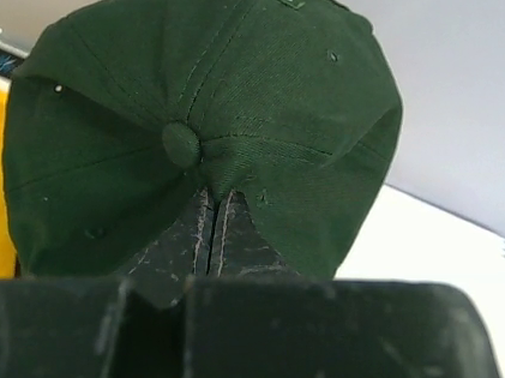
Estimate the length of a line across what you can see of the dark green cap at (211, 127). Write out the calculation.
True span ≈ 15.4 cm
Edge pixels: (6, 125), (399, 130)
Span in pixels = sqrt((399 - 6)^2 + (130 - 125)^2) = 393 px
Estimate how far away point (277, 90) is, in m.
0.150
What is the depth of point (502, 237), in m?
0.679
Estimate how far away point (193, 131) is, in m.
0.142
